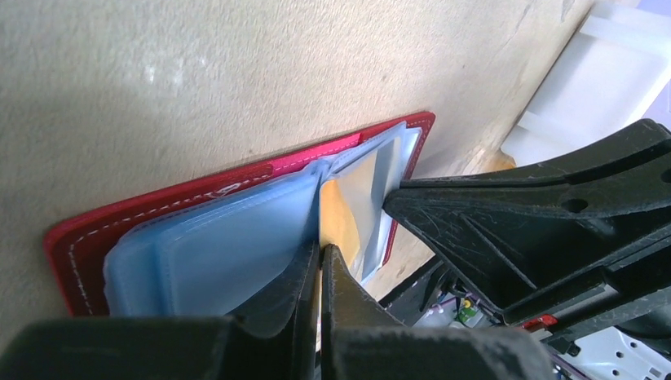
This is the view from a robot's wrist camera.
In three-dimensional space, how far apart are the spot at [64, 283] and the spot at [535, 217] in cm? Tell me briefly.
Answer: It's about 16.8 centimetres.
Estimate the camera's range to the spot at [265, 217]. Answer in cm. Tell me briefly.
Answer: Its depth is about 11.4 centimetres.
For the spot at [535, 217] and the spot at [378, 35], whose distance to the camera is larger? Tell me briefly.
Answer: The spot at [535, 217] is further away.
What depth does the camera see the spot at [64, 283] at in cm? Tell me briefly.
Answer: Depth: 7.8 centimetres.
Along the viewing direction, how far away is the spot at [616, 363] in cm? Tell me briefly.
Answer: 35.3 centimetres from the camera.
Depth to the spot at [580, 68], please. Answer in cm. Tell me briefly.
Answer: Close to 29.3 centimetres.
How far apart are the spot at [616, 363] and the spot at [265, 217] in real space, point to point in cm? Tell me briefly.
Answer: Somewhere around 43.1 centimetres.
